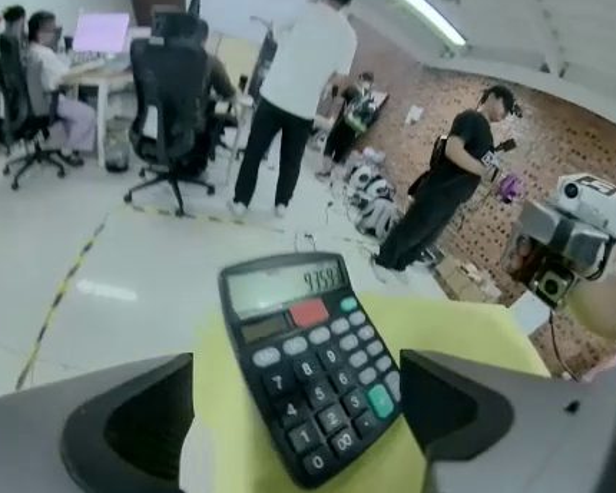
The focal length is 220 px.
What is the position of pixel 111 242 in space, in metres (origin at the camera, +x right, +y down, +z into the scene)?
(-1.095, -0.022, 0.946)

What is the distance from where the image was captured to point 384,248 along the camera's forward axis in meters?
1.832

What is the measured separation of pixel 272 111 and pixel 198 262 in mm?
1062

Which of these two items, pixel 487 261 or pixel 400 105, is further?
pixel 400 105

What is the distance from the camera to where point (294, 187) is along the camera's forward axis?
168.9 cm

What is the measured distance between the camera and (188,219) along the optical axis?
1348 millimetres

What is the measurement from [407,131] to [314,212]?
8.384ft

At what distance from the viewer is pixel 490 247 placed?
2.048 metres

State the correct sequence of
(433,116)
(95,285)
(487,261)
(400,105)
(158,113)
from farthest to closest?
1. (400,105)
2. (433,116)
3. (487,261)
4. (158,113)
5. (95,285)

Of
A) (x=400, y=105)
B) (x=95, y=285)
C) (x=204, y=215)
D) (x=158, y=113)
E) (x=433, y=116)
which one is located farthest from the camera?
(x=400, y=105)

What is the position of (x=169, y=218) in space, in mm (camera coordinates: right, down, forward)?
(-917, -188, 1279)

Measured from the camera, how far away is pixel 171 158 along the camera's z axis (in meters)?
1.110

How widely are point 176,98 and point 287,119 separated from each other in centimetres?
68.8

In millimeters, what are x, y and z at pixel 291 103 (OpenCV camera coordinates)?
(-97, -910, 1233)

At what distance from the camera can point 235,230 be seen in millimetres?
1470

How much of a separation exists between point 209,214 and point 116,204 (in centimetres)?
66.5

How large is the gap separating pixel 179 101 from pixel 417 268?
8.177 ft

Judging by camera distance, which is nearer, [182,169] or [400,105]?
[182,169]

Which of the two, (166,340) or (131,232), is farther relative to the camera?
(131,232)

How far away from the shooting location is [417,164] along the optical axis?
307.9cm

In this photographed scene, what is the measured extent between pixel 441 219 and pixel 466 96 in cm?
241.1

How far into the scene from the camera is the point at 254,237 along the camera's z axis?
1495mm

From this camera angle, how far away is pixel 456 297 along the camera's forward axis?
1.870 m
